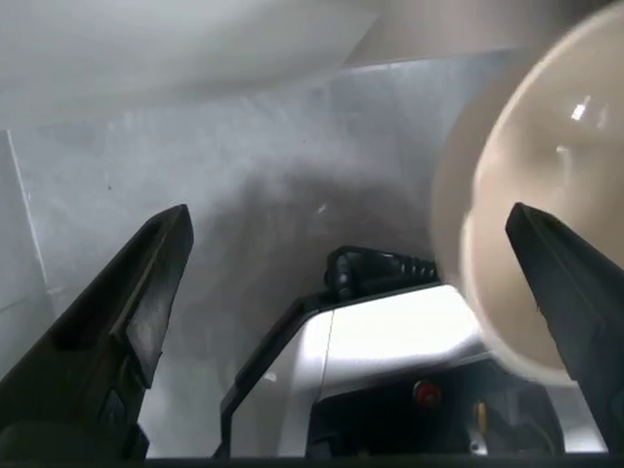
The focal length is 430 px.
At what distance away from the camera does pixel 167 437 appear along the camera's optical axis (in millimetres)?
705

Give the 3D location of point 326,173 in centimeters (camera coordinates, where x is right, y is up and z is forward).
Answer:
(2.4, 9.4, 66.5)

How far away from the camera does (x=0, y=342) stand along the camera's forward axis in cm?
51.3

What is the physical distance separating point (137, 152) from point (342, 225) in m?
0.33

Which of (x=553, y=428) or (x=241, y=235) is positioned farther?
(x=241, y=235)

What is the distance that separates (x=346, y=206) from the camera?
2.224ft

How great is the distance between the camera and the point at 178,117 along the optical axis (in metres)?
0.62

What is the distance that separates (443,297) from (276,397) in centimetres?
21.2

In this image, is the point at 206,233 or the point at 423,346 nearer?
the point at 423,346

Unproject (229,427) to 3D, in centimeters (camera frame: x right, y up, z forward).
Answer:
(-9.2, -21.8, 47.8)

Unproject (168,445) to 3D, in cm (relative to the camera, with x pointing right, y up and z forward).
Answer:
(-23.9, -35.2, 70.7)

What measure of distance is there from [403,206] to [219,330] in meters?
0.36

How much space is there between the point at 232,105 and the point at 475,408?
52.0 cm

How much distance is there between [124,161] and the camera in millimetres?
622

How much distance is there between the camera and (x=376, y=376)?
0.47 m

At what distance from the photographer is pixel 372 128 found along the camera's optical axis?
663 millimetres

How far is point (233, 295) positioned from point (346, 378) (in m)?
0.28

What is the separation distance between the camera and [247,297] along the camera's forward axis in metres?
0.68

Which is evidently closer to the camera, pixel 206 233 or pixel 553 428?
pixel 553 428

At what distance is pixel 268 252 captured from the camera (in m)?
0.67

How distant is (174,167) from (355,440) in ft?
1.46
